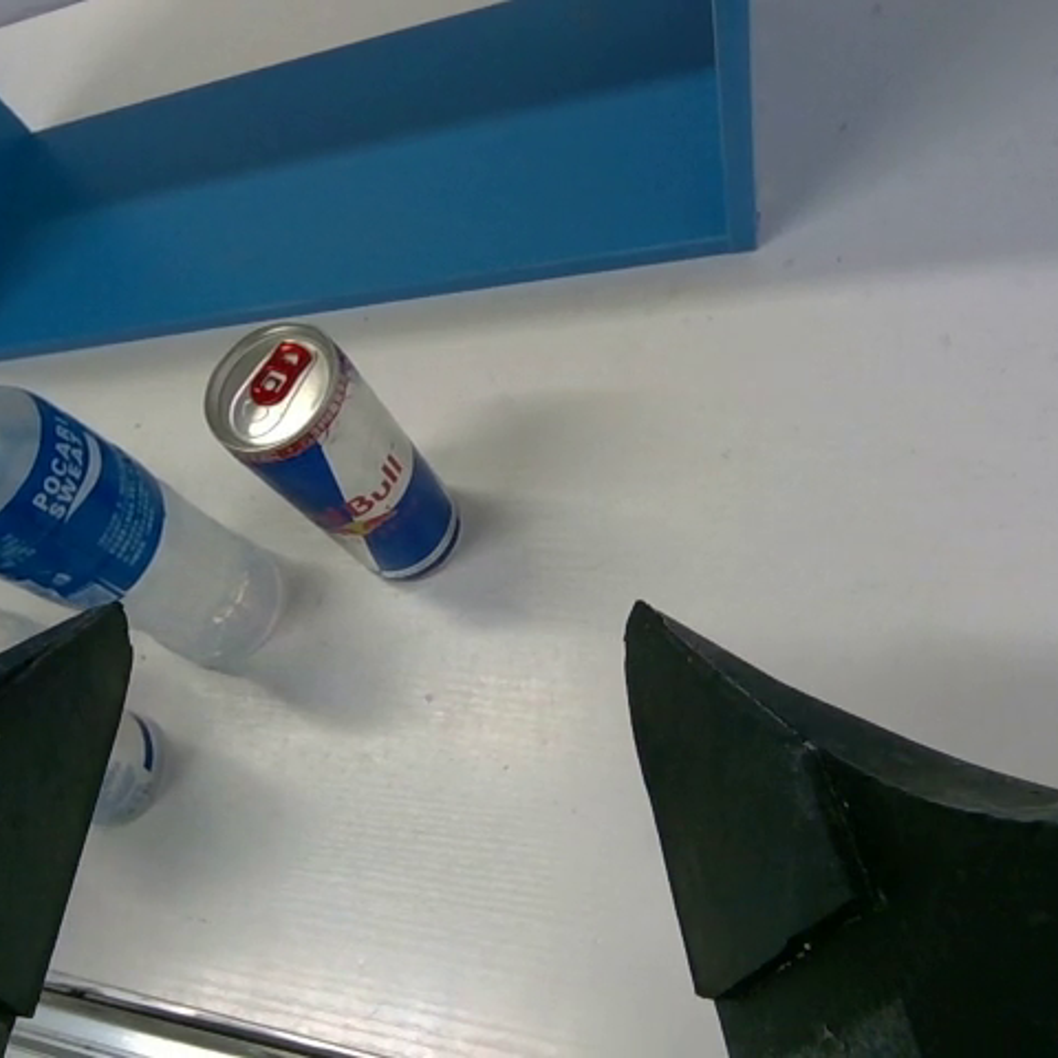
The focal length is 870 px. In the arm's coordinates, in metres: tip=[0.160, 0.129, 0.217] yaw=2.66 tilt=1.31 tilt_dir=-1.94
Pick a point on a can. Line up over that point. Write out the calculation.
Can: at (294, 413)
Spot straight below the gripper: (602, 782)
Error right in the image ≈ -0.070 m
Error up in the image ≈ 0.106 m
Image right, in the arm's axes = (cos(yaw), sin(yaw)) = (cos(2.66), sin(2.66)) = (-0.886, 0.463)
Image up, in the arm's axes = (-sin(yaw), cos(yaw)) = (-0.463, -0.886)
Move = error right × image right + error up × image up = -0.070 × (-0.886, 0.463) + 0.106 × (-0.463, -0.886) = (0.013, -0.126) m
Goal = tip + move = (0.160, 0.129) + (0.013, -0.126) = (0.173, 0.003) m
Length of the move = √(0.013² + (-0.126)²) = 0.127 m
Already lined up (within 0.02 m)? 0.127 ≥ 0.02, so no
